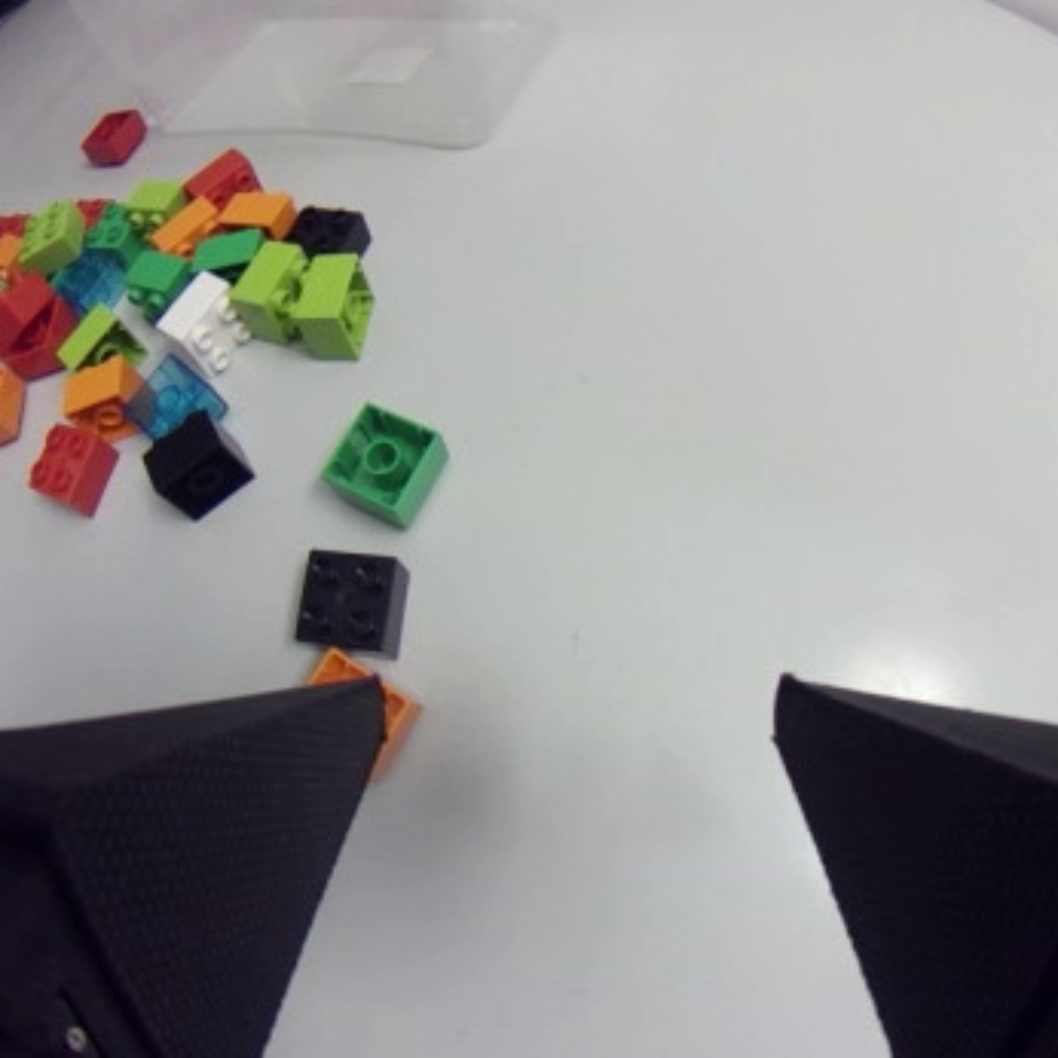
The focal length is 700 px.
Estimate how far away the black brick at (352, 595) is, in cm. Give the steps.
Real size ≈ 3.1 cm
Edges: (345, 648), (358, 554)
Apparent size = sqrt((358 - 345)^2 + (648 - 554)^2) = 95 px
Depth = focal length * real size / apparent size = 700 * 3.1 / 95 = 22.8 cm
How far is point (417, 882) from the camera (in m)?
0.201
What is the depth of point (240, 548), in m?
0.239
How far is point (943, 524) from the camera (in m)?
0.244
